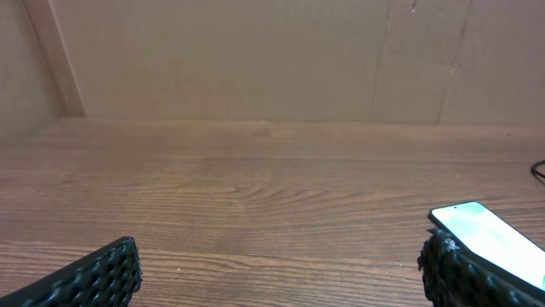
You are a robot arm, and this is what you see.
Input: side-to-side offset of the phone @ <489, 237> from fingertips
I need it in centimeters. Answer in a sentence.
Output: I need to move sideways to line up with the phone @ <489, 237>, and the move is 24.2 cm right.
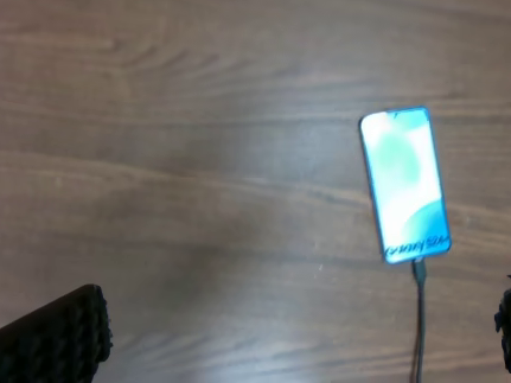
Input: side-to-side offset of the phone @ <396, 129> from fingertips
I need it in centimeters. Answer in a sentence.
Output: I need to move sideways to line up with the phone @ <396, 129>, and the move is 10.8 cm right.
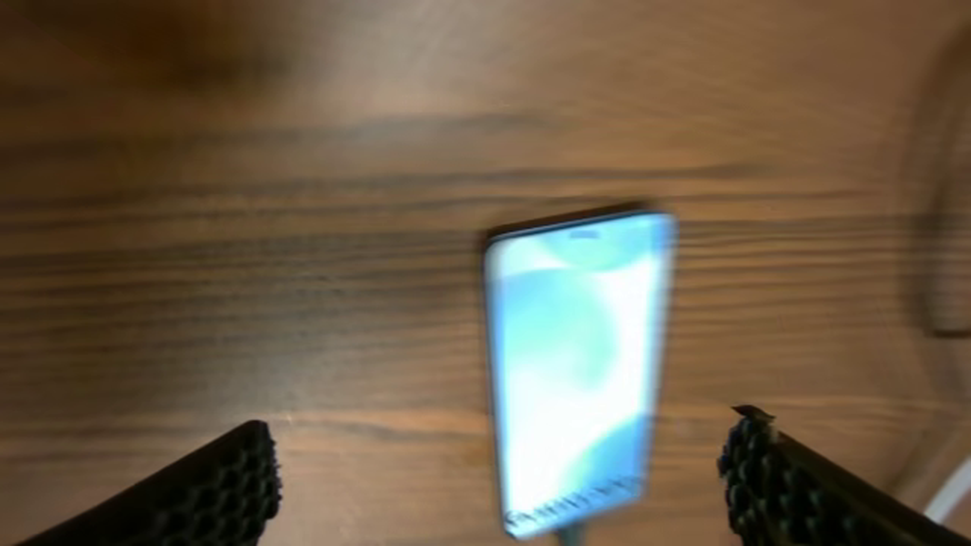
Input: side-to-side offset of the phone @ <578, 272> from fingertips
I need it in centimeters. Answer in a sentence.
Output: I need to move sideways to line up with the phone @ <578, 272>, and the move is 3.5 cm right.
